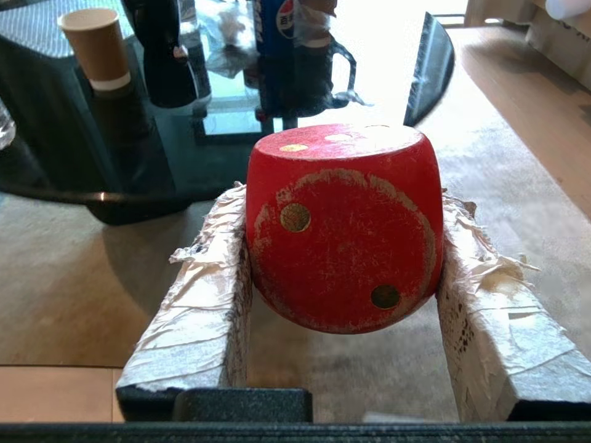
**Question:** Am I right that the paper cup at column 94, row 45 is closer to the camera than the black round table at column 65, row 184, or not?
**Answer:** Nope

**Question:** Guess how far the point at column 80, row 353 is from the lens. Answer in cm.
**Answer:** Around 76.7 centimeters

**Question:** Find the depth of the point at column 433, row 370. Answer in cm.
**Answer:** Around 73.1 centimeters

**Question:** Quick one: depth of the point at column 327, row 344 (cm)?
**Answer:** Around 76.8 centimeters

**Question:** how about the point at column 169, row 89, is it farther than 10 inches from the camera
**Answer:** Yep

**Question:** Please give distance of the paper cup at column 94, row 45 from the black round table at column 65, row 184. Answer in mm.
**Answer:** Around 215 millimeters

